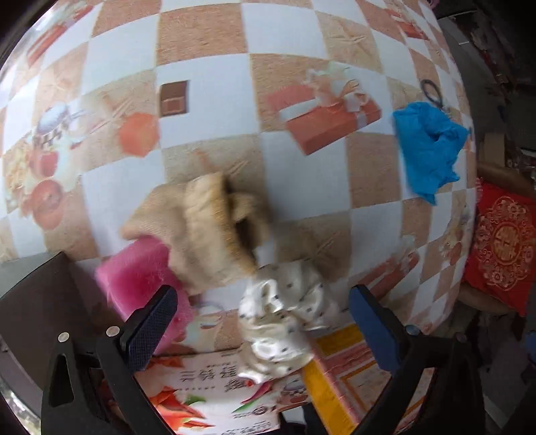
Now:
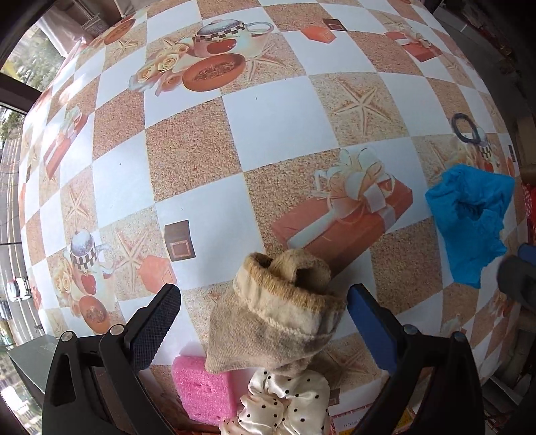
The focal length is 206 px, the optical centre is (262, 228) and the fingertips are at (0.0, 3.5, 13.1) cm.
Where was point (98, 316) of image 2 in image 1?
[52, 204]
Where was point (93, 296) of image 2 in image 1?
[51, 179]
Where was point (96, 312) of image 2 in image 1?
[51, 199]
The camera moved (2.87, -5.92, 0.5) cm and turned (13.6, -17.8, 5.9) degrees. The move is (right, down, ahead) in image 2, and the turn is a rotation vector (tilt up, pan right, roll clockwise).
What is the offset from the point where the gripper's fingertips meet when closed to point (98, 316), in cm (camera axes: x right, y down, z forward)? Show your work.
Same point in image 1: (52, 204)
Lens distortion: too large to triangulate
Depth by eye ~ 13.6 cm
Right of the camera ~ -15.7 cm
Down from the camera ~ 8.4 cm
Offset = (right, down, depth) - fingertips = (-15.7, 8.4, 13.6) - (0.0, 3.5, 13.1) = (-15.7, 4.9, 0.5) cm
Between the fingers? no
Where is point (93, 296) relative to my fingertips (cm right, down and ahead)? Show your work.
Same point in image 1: (51, 179)
Lens distortion: too large to triangulate
Depth by eye ~ 13.6 cm
Right of the camera ~ -15.8 cm
Down from the camera ~ 6.4 cm
Offset = (right, down, depth) - fingertips = (-15.8, 6.4, 13.6) - (0.0, 3.5, 13.1) = (-15.8, 2.9, 0.5) cm
Between the fingers? no
